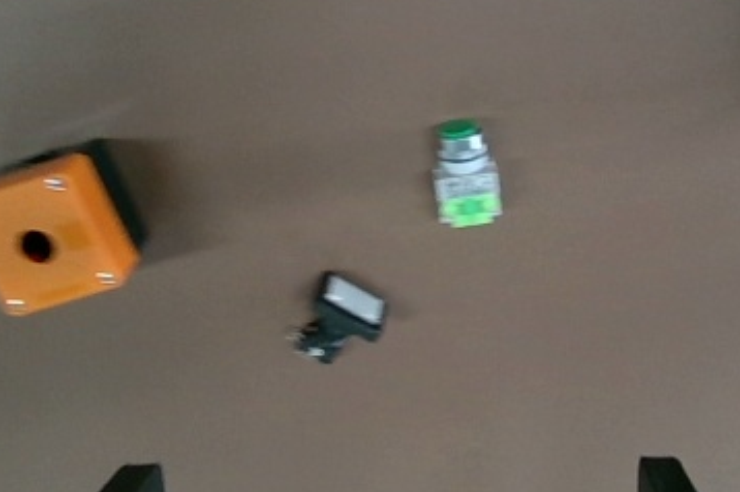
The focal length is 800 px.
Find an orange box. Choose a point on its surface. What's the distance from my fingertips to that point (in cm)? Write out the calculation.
Where the fingertips would meet: at (406, 479), depth ≈ 16.4 cm
Orange box: at (48, 230), depth ≈ 45.9 cm
Forward = object depth − fingertip depth = 45.9 − 16.4 = 29.5 cm
Right of the fingertips ≈ -22.5 cm
Down from the fingertips ≈ -3.1 cm
Straight-line distance = √(forward² + right² + down²) = √(29.5² + (-22.5)² + (-3.1)²) = 37.2 cm
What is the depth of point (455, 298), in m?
0.567
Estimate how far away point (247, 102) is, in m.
0.503
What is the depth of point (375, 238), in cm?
54.5
